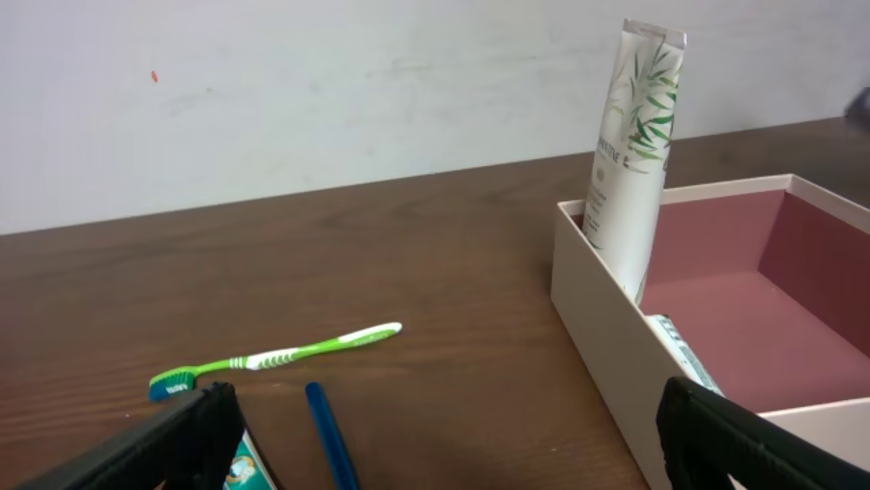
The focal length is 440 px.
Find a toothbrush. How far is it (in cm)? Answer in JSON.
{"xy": [173, 381], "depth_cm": 31.4}
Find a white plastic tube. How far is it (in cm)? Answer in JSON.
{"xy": [627, 184], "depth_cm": 25.8}
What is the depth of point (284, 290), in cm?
41.4
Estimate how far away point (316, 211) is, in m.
0.548
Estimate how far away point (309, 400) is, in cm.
29.6
